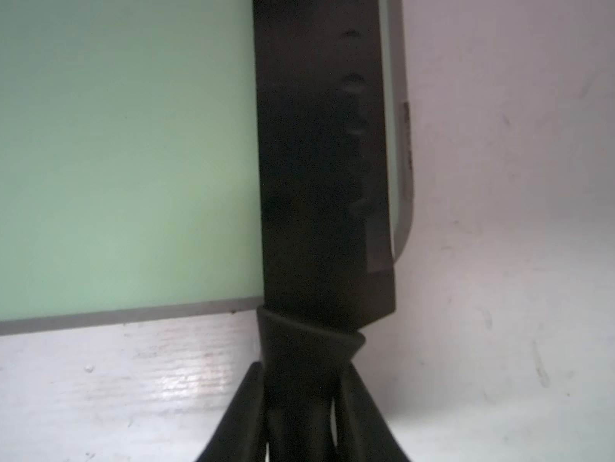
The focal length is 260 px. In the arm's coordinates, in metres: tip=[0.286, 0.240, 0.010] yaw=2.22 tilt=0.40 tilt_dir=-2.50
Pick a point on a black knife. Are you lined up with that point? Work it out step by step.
Black knife: pixel (321, 160)
Where the gripper would land: (299, 377)
Error right in the picture ≈ 0.007 m
Error up in the picture ≈ 0.072 m
Picture right, in the arm's axes = (cos(yaw), sin(yaw)) = (cos(2.22), sin(2.22)) = (-0.605, 0.797)
Picture up, in the arm's axes = (-sin(yaw), cos(yaw)) = (-0.797, -0.605)
Move = error right × picture right + error up × picture up = 0.007 × (-0.605, 0.797) + 0.072 × (-0.797, -0.605) = (-0.062, -0.038) m
Goal = tip + move = (0.286, 0.240) + (-0.062, -0.038) = (0.224, 0.202) m
Length of the move = √((-0.062)² + (-0.038)²) = 0.073 m
Lined up (within 0.02 m)? 0.073 ≥ 0.02, so no
